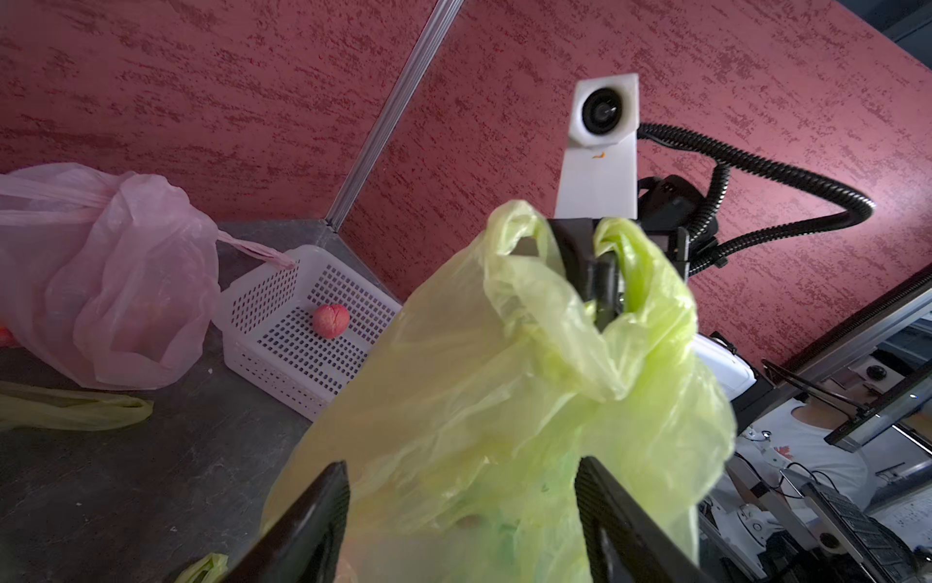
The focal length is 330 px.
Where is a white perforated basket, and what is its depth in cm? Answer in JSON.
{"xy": [263, 299], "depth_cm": 51.5}
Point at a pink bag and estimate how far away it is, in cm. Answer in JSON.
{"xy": [111, 283], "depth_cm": 31.9}
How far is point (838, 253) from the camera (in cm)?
59.3
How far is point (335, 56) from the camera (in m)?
0.619
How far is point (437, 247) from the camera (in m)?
0.875
